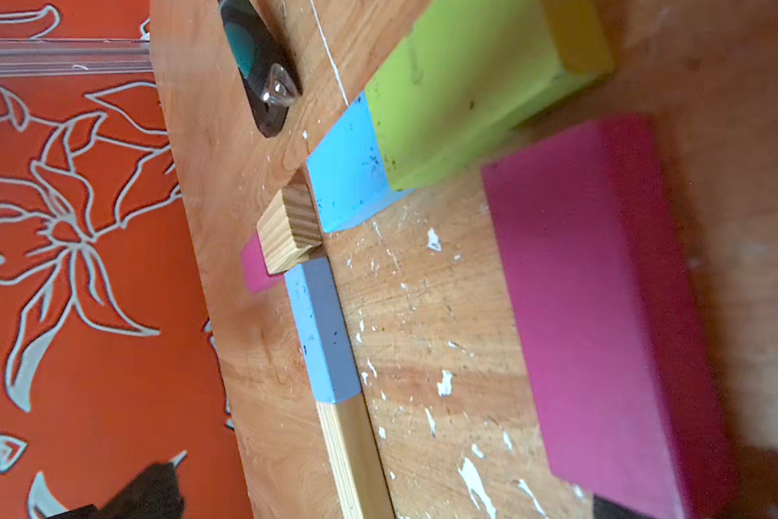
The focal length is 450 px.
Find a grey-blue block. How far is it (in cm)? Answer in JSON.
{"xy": [311, 285], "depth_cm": 20.9}
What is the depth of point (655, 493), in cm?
7.1
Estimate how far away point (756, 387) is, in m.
0.071
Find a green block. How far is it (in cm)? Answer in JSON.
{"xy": [504, 44], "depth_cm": 8.3}
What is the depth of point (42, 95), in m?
0.661
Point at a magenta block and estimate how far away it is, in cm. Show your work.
Pixel: (594, 266)
Endpoints: (523, 354), (697, 312)
Apparent span = √((697 − 523)² + (354 − 312)²) = 179 px
True span ≈ 3.0 cm
Distance = focal length × true span ÷ apparent span = 450 × 3.0 ÷ 179 = 7.5 cm
